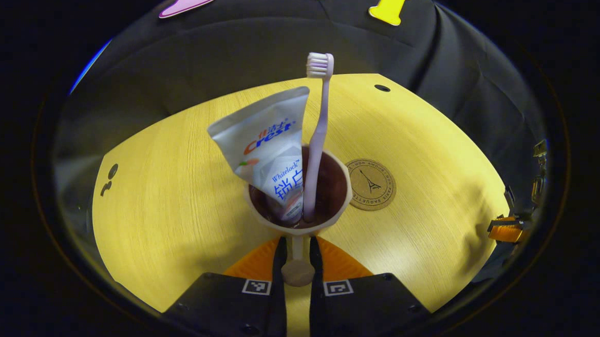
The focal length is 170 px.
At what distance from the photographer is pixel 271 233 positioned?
175mm

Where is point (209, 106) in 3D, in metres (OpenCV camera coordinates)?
(-0.220, -0.171, 0.330)

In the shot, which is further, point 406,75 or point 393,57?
point 406,75

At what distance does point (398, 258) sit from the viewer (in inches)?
5.84

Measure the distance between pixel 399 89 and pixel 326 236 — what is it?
563 millimetres

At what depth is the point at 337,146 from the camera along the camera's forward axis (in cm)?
25.6

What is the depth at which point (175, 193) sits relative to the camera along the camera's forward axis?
19.8 cm

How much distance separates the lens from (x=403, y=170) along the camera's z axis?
22.9cm

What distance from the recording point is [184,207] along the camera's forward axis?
185mm

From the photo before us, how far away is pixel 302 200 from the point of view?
0.13 metres

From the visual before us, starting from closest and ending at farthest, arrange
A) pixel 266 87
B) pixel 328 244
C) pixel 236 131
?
pixel 236 131 → pixel 328 244 → pixel 266 87

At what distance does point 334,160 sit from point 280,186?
54 mm

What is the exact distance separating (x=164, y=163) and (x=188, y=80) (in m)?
0.22

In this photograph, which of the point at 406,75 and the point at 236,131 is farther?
the point at 406,75

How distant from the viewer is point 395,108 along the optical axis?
13.37 inches

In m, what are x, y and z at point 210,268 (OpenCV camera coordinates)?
(-0.106, 0.135, 0.140)

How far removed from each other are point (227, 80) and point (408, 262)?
1.695ft

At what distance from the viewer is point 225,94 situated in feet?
1.14

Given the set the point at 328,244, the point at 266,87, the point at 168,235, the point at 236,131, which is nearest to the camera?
the point at 236,131

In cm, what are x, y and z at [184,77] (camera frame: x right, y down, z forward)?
(-25.6, -23.0, 24.2)

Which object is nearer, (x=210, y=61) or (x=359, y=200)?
(x=359, y=200)

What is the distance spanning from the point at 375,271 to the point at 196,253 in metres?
0.22

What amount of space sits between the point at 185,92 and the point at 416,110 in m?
0.60
